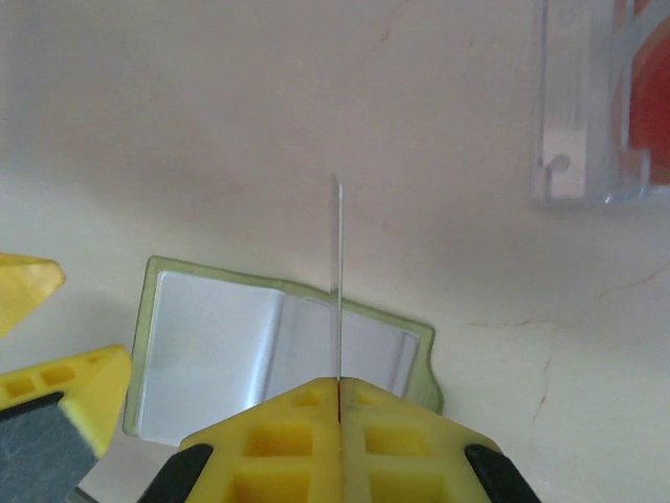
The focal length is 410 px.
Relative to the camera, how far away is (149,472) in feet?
0.949

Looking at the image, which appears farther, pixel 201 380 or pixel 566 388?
pixel 201 380

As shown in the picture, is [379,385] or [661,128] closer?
[661,128]

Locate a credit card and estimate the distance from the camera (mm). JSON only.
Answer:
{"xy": [338, 272], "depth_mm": 222}

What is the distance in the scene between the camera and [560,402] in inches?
6.95

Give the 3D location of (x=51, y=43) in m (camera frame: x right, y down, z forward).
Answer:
(-0.226, -0.167, 0.328)

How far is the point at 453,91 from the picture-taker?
0.194 m

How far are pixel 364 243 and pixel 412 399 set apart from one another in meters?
0.082

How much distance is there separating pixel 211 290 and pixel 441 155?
0.524 ft

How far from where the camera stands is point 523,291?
7.18 inches

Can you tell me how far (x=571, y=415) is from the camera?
0.175 meters

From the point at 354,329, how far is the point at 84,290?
22.7 cm

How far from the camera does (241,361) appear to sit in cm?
25.1

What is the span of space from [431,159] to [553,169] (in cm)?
5.3

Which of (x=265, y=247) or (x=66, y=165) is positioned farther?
(x=66, y=165)

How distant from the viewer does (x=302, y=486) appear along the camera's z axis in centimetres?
5.9

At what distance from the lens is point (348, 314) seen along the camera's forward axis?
218 millimetres

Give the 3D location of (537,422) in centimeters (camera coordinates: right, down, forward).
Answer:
(9.1, 7.6, 18.1)
